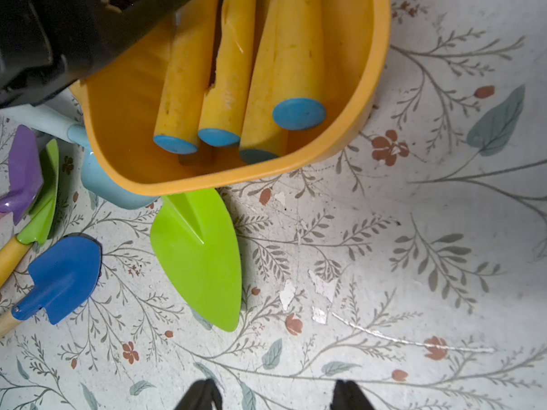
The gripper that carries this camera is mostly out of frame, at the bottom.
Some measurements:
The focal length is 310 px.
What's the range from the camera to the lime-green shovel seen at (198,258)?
22.6 centimeters
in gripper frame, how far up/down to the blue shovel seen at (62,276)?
8.2 centimeters down
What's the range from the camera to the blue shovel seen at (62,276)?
28.6 centimeters
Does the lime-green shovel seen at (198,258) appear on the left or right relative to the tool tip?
left
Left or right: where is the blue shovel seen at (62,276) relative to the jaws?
left
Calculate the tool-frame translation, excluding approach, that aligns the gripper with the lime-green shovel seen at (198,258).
5.9 centimeters left, 3.5 centimeters down
